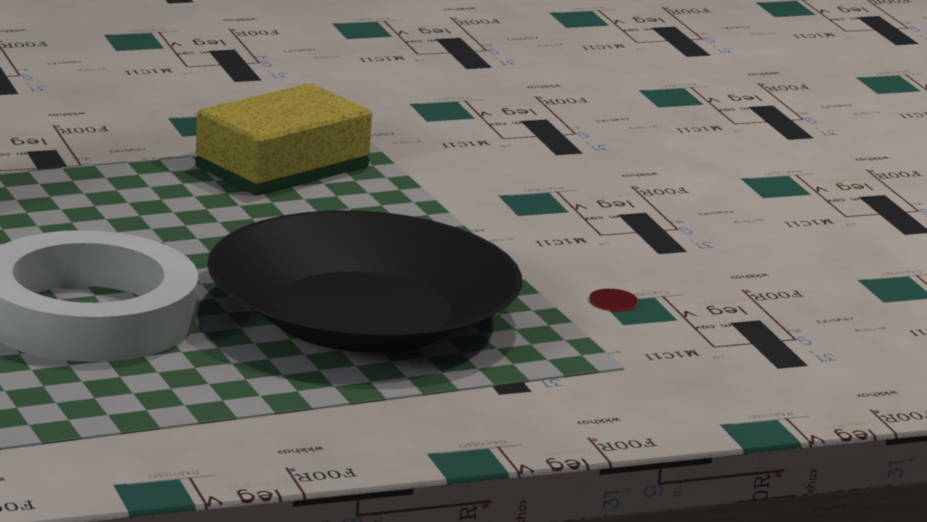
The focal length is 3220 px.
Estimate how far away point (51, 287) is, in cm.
165.3
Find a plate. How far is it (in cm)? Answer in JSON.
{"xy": [364, 278], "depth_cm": 168.5}
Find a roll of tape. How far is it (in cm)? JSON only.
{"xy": [99, 322], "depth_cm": 156.8}
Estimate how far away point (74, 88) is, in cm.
193.4
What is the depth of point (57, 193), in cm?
177.5
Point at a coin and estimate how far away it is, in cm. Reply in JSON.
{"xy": [613, 299], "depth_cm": 169.0}
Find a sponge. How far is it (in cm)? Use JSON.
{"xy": [283, 138], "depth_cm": 179.0}
